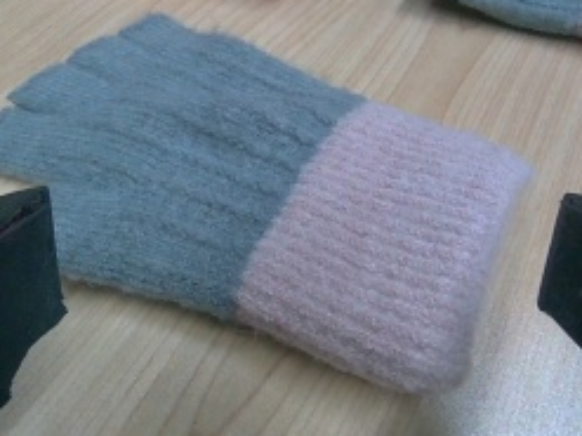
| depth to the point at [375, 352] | 11.3 centimetres |
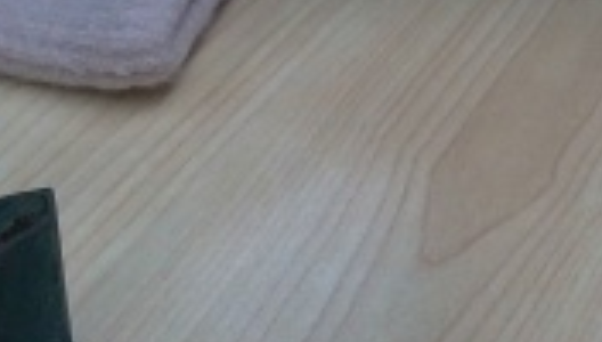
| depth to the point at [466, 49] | 17.8 centimetres |
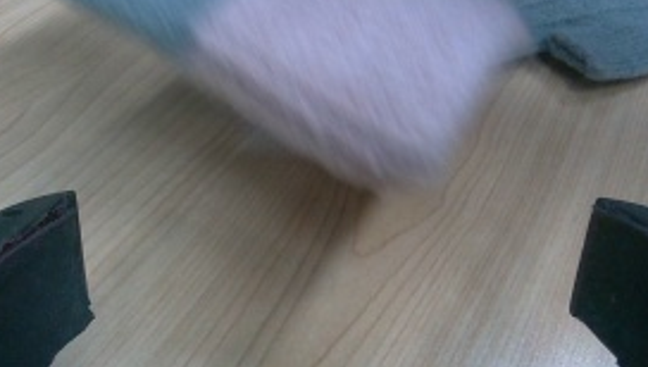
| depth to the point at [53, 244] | 7.2 centimetres |
